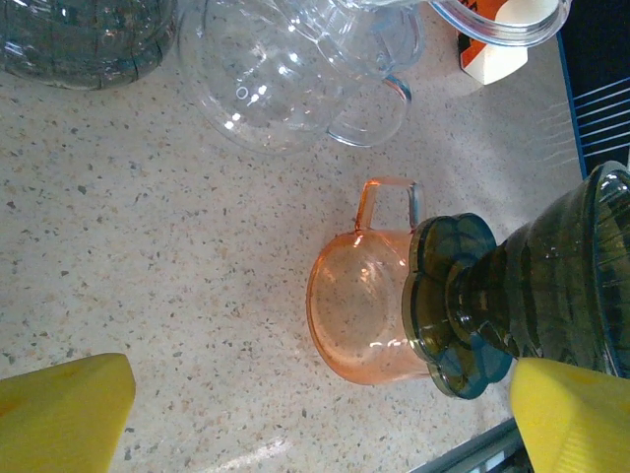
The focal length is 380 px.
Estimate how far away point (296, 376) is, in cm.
23.5
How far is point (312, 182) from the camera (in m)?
0.269
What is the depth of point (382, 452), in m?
0.267
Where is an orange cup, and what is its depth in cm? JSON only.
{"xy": [360, 315], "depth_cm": 27.3}
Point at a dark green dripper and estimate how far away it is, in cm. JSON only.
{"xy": [551, 286], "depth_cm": 13.2}
